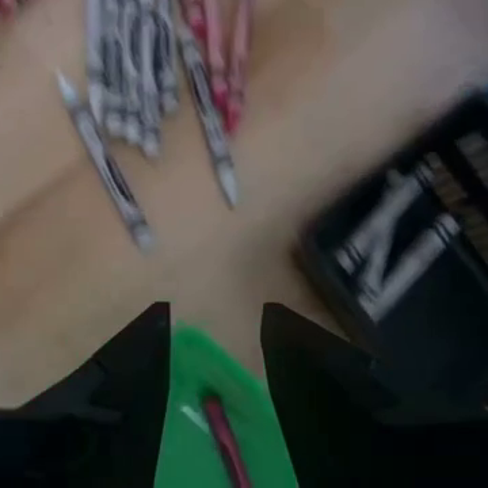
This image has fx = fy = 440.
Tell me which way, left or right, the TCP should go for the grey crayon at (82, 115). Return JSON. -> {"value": "left"}
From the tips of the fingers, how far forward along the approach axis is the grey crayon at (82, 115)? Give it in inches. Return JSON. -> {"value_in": 5}
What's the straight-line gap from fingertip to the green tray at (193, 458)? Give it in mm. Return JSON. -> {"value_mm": 125}
